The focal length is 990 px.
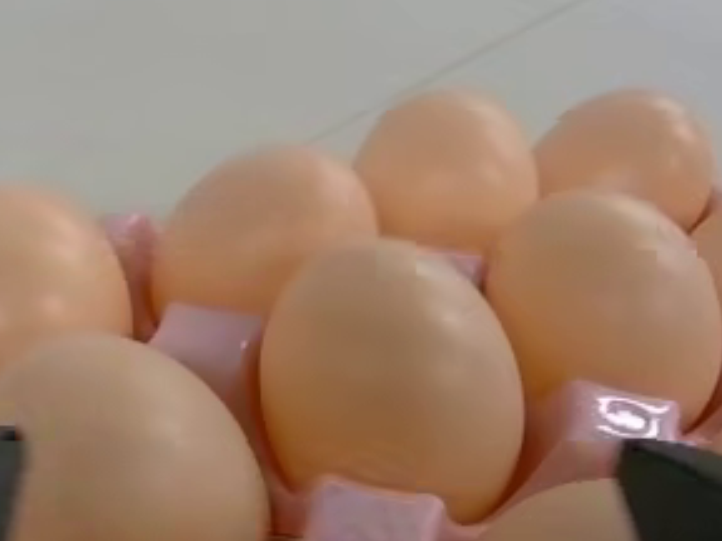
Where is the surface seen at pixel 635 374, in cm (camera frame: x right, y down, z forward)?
(4.1, 1.6, 15.2)

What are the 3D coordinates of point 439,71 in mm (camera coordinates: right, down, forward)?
(28, -73, 383)

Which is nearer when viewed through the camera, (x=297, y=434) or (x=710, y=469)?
(x=710, y=469)

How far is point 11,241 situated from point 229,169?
0.043m

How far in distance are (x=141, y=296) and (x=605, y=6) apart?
1.164 feet

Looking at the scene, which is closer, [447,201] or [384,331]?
[384,331]

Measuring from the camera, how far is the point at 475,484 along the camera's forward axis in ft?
0.437

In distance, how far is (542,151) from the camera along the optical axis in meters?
0.214

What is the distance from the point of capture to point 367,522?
0.123 metres

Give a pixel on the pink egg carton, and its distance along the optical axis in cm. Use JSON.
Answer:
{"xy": [369, 532], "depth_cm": 12.2}

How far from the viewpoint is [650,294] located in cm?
15.3

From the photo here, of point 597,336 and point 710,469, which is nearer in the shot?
point 710,469

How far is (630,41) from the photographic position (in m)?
0.433

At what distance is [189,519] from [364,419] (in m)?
0.028

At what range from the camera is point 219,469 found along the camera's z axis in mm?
122

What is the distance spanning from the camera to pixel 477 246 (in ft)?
0.611

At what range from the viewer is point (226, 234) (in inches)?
6.60

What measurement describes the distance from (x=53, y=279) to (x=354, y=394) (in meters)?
0.053
